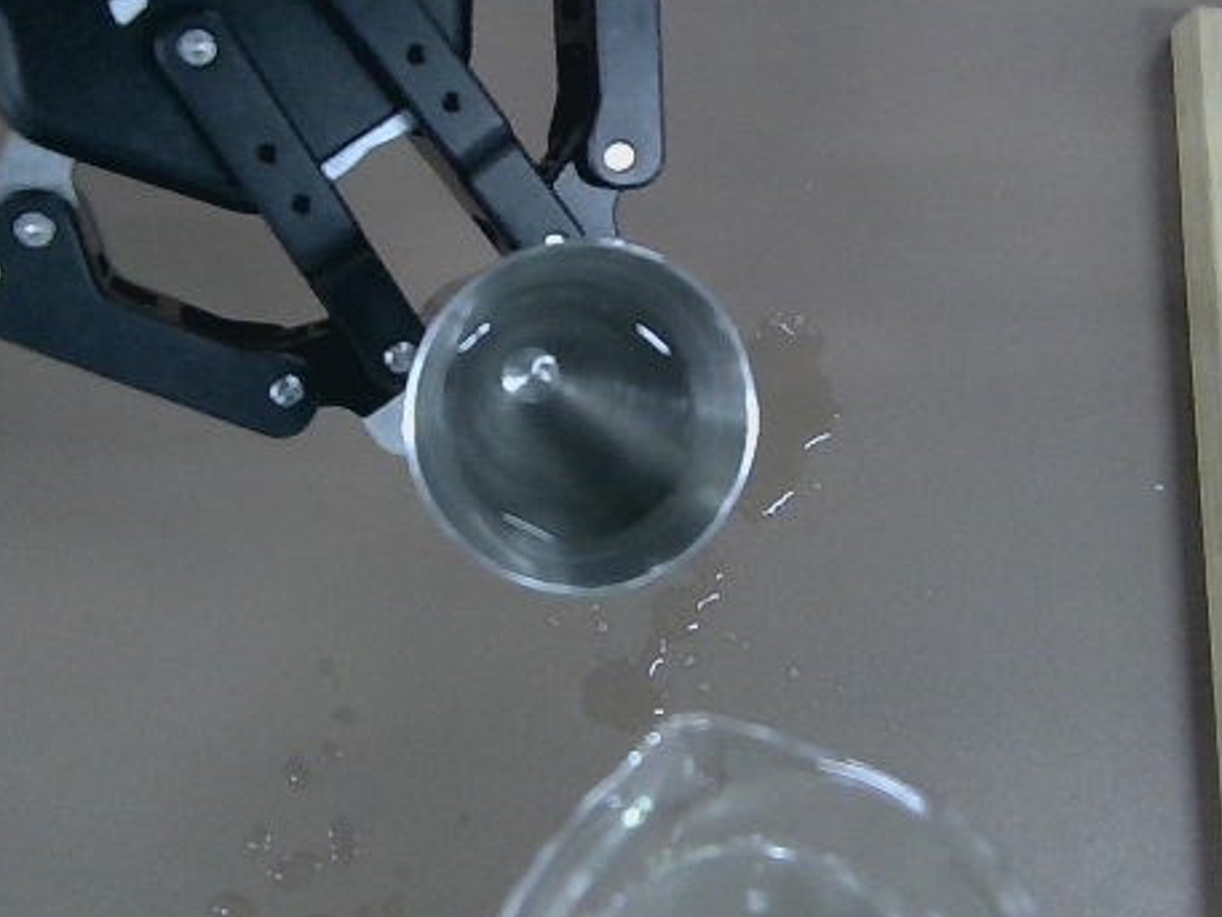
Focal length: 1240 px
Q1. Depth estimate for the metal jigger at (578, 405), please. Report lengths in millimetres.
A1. 192

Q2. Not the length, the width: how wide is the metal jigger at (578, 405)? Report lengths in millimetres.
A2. 48

